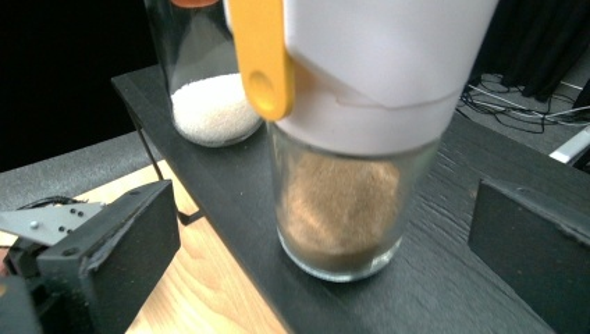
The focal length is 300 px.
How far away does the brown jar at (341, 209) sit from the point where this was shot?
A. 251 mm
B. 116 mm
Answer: B. 116 mm
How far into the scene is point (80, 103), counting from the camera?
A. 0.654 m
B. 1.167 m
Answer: B. 1.167 m
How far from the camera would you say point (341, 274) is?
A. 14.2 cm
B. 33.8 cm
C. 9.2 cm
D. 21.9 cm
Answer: A. 14.2 cm
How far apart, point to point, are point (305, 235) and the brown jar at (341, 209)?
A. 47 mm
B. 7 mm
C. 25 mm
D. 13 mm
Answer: C. 25 mm
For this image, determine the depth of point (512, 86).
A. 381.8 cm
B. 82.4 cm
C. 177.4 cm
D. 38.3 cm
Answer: C. 177.4 cm
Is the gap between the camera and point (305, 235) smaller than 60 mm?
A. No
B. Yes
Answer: A. No
